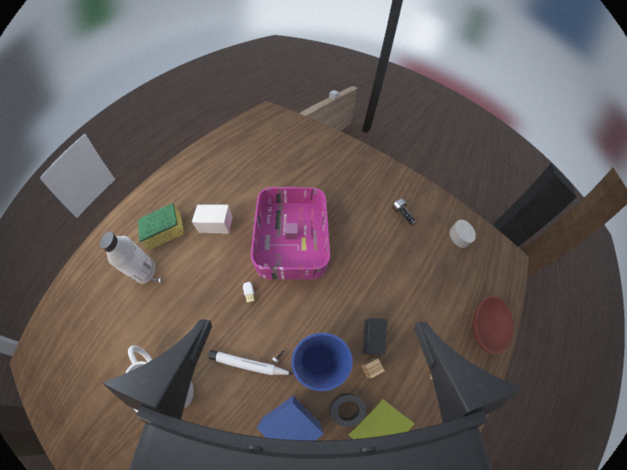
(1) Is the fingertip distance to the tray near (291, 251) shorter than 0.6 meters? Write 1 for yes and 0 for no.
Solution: 1
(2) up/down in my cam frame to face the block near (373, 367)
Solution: Down
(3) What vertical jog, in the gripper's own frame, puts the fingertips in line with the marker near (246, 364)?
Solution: Down 0.207 meters
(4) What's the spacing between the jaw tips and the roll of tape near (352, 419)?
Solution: ~0.272 meters
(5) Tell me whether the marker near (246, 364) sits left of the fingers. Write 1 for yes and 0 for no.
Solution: 1
